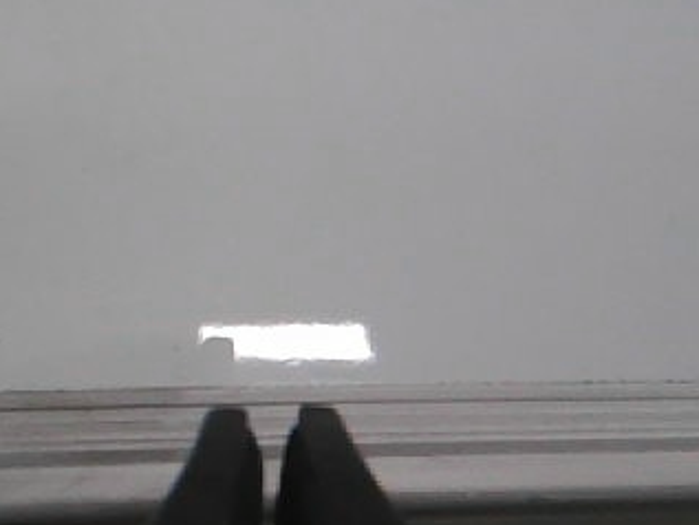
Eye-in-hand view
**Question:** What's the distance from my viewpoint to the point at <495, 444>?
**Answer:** It's about 19 cm away.

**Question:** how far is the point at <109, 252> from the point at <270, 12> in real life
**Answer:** About 5 cm, straight-line.

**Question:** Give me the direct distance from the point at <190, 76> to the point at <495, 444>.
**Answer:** My estimate is 8 cm.

